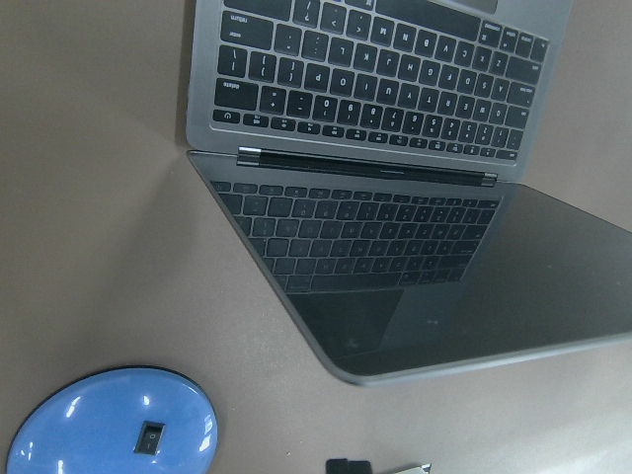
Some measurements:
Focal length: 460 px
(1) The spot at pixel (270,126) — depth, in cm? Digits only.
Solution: 29.9
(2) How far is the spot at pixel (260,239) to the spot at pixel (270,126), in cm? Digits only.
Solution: 13.5
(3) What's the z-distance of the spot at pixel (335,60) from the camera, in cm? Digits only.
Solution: 30.2
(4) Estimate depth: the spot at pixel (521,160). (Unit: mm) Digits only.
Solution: 414
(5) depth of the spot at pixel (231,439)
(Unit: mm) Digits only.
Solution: 382
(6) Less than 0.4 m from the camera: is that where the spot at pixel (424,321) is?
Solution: Yes.
